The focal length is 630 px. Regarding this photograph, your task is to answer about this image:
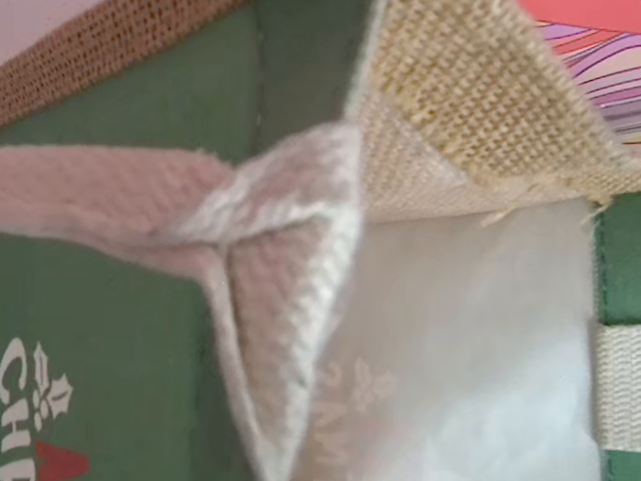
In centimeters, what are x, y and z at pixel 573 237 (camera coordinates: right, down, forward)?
(8.9, -0.1, 25.4)

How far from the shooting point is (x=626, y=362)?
252mm

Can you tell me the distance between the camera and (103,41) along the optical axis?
10.3 centimetres

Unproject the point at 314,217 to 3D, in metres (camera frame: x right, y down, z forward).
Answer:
(-0.001, -0.002, 0.067)

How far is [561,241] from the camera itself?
0.254 m

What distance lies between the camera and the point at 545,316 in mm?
255

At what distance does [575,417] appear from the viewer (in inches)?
10.13

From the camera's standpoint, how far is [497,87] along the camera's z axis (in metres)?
0.140

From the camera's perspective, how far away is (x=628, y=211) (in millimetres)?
251

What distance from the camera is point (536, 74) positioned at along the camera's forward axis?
13.9cm

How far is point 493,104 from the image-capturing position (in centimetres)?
14.7
